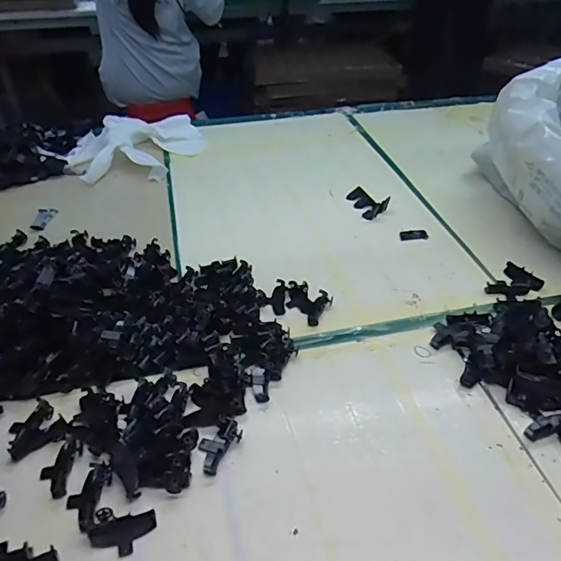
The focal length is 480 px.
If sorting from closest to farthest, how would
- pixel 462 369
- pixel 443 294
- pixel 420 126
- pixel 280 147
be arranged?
pixel 462 369 < pixel 443 294 < pixel 280 147 < pixel 420 126

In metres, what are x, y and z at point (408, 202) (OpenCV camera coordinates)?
(0.170, -0.103, 0.637)

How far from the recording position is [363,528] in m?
0.32

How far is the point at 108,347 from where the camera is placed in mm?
407

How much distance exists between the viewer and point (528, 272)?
0.51 m

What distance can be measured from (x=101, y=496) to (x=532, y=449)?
31.4cm

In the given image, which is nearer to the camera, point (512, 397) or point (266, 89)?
point (512, 397)

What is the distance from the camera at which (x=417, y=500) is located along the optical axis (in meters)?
0.33

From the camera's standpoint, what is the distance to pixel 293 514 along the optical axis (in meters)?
0.32

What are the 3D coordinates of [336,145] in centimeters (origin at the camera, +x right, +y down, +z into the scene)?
(9.3, -22.3, 79.4)

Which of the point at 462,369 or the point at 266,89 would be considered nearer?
the point at 462,369

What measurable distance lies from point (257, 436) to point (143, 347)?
132mm

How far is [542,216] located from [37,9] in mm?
2235

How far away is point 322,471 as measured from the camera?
34.8 centimetres

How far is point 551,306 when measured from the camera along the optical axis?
0.48m

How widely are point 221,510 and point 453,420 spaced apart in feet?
0.63

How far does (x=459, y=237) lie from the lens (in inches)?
22.84

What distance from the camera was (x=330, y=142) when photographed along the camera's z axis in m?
0.81

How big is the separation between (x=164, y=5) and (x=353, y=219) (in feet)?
5.38

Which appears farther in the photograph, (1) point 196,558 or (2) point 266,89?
(2) point 266,89

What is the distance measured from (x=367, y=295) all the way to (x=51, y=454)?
1.033 feet

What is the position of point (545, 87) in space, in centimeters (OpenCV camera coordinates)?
(30.3, -22.1, 54.9)

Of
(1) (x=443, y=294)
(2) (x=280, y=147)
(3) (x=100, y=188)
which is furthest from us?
(2) (x=280, y=147)
